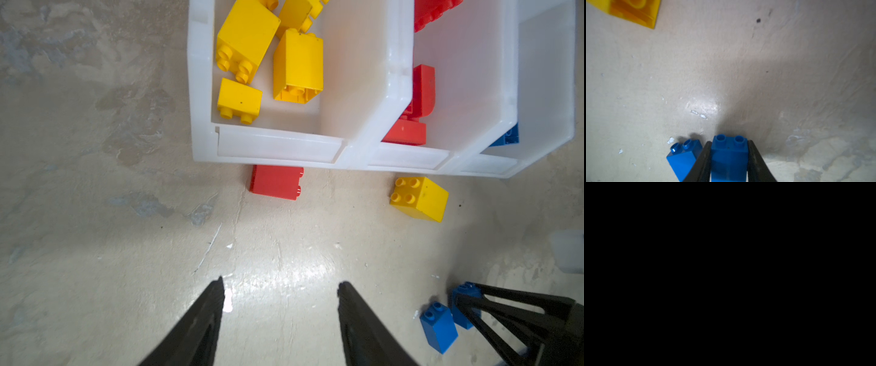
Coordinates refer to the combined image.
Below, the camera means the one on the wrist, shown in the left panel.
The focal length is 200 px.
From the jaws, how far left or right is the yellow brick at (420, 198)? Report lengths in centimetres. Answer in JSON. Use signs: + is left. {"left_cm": -13.0}
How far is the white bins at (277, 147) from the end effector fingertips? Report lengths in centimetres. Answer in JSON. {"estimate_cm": 8.3}
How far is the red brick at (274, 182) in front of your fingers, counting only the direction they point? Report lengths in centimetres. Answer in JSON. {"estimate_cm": 8.3}
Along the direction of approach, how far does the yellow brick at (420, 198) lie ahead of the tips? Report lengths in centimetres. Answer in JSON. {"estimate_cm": 10.4}
